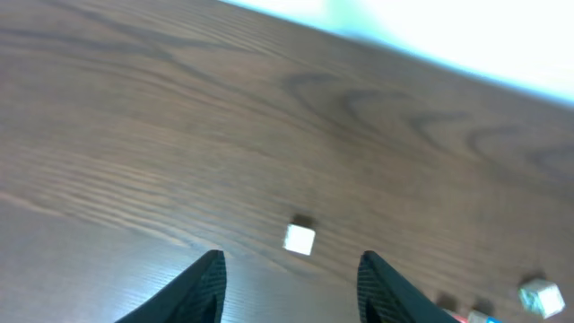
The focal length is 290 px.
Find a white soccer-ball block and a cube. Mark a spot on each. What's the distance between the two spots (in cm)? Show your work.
White soccer-ball block: at (300, 237), depth: about 36.0 cm
Cube: at (541, 297), depth: about 37.9 cm
Gap across the image: about 32.9 cm
Depth gap = 37.9 - 36.0 = 1.9 cm
Distance = sqrt(gap across the image^2 + depth gap^2) = sqrt(32.9^2 + 1.9^2) = 33.0 cm
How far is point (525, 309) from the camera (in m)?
0.404
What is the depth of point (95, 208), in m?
0.370
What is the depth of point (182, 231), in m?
0.376
